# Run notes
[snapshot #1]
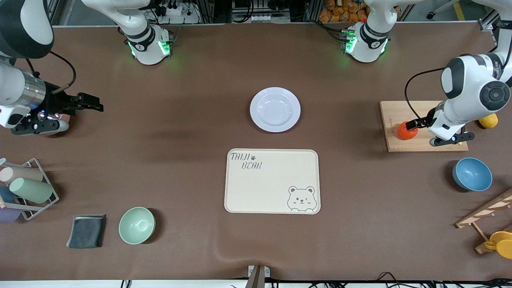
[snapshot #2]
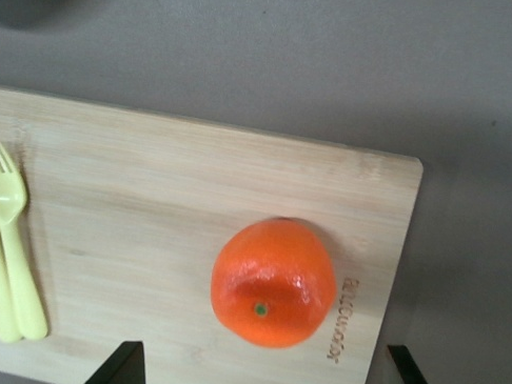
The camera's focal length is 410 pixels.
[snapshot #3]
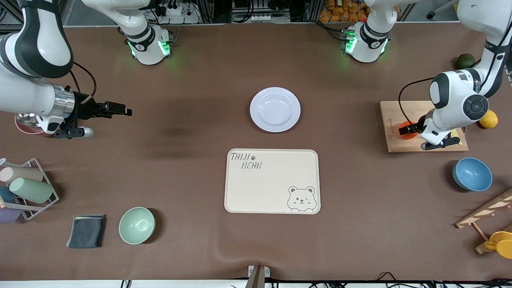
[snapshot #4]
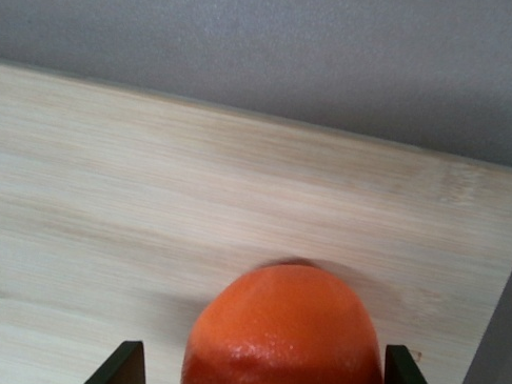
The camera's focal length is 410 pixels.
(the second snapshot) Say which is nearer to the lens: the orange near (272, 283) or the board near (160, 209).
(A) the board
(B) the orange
(B)
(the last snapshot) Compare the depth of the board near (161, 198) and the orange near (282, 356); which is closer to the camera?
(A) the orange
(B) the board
(A)
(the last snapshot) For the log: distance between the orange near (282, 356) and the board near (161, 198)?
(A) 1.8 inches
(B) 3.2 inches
(B)
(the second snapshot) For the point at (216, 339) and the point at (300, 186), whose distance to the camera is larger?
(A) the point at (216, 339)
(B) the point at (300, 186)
(A)
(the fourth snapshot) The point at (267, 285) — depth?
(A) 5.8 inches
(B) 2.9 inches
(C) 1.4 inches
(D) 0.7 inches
(A)
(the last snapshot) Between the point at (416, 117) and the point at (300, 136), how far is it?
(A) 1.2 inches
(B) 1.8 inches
(B)
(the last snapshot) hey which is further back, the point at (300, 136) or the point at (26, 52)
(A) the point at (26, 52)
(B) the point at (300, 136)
(A)
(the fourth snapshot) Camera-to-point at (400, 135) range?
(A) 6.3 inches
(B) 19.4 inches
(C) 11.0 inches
(A)
